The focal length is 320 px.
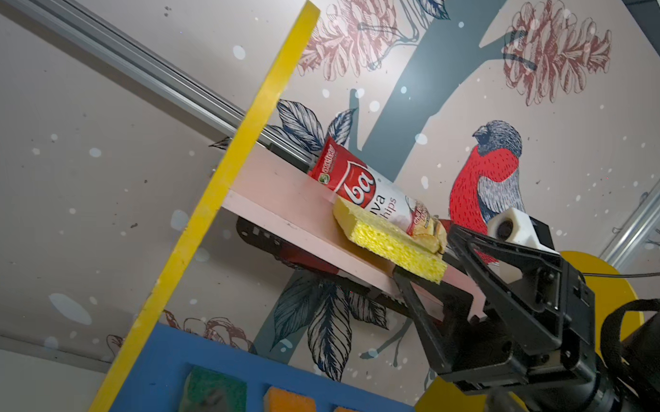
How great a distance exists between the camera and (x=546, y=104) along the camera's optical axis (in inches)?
23.15

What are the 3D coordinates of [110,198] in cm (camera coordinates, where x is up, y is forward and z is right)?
(0.9, 48.4, -30.9)

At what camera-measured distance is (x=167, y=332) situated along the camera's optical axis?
0.441m

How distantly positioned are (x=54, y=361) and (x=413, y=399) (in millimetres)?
703

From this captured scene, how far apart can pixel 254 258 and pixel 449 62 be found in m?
0.452

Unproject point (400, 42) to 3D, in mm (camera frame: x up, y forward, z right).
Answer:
(238, 504, 113)

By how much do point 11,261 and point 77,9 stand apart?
334mm

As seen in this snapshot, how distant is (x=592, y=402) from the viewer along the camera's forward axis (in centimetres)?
18.8

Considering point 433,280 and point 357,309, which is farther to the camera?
point 357,309

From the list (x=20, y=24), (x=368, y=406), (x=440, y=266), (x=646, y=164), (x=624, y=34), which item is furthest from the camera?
(x=646, y=164)

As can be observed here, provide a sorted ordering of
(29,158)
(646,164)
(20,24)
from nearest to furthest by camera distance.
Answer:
(20,24) < (29,158) < (646,164)

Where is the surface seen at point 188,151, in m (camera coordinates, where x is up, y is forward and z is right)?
(0.073, 0.487, -0.202)

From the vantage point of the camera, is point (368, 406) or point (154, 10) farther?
point (368, 406)

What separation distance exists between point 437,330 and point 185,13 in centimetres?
45.6

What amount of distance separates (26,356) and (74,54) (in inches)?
15.28

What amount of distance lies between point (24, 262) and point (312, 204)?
0.457m

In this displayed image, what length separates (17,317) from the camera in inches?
19.82

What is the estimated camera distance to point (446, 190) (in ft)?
1.979

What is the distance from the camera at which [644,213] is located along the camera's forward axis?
68.8 cm

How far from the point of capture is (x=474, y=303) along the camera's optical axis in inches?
11.13

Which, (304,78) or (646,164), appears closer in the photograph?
(304,78)

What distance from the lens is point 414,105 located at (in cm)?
54.0

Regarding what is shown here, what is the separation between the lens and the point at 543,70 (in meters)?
0.565
